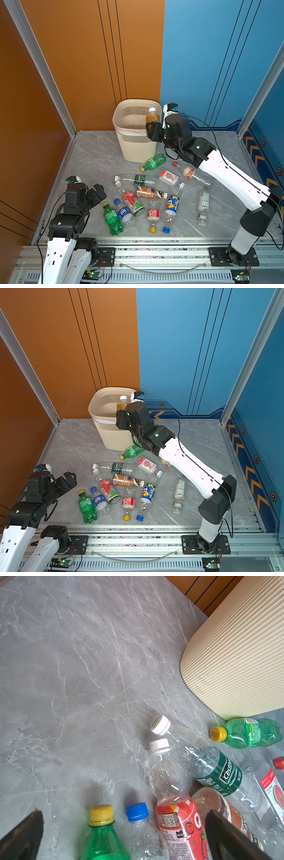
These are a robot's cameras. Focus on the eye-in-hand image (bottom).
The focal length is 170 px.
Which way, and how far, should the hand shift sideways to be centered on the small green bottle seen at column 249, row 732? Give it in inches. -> right: 10.3 inches
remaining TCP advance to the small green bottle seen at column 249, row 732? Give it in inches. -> 9.5 inches
